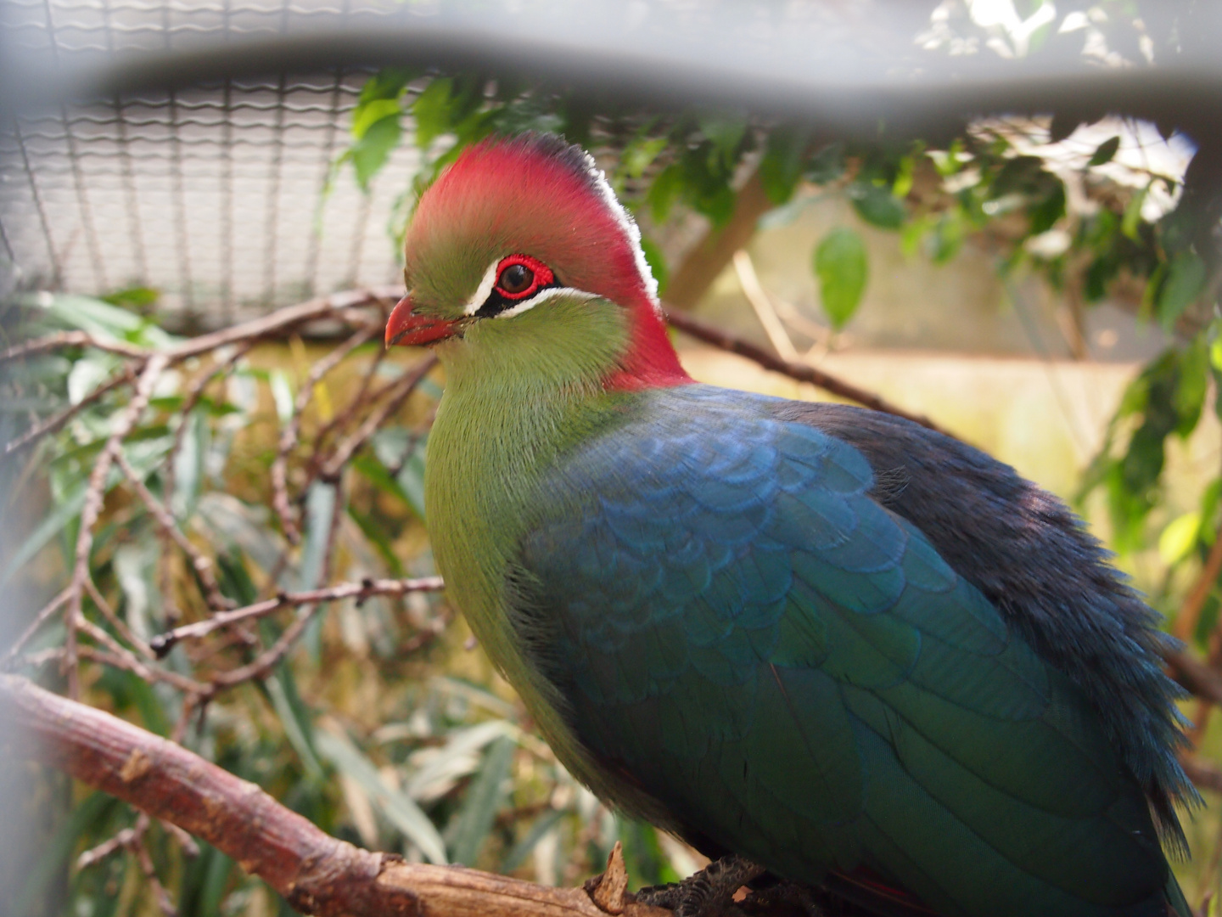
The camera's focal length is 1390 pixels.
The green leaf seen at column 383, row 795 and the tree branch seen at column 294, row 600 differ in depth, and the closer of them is the tree branch.
